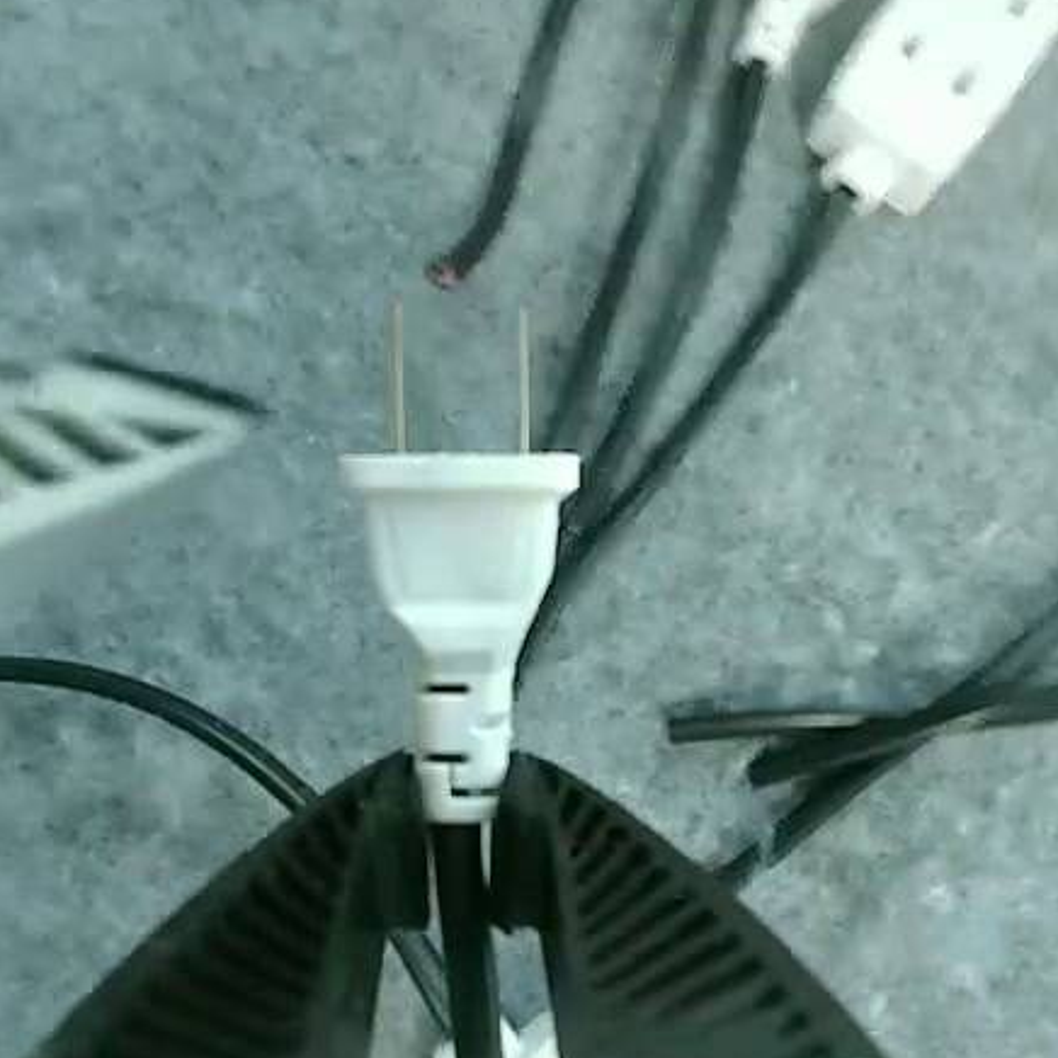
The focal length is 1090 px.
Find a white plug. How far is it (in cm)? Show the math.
Location: (947, 54)
Edges: (864, 30), (993, 125)
Size in the image = √((993 - 864)² + (125 - 30)²) = 160 px
True size ≈ 3.0 cm
Distance = focal length × true size / size in the image = 1090 × 3.0 / 160 = 20.4 cm
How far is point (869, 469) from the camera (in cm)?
20.2
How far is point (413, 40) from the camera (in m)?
0.204
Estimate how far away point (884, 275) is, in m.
0.210
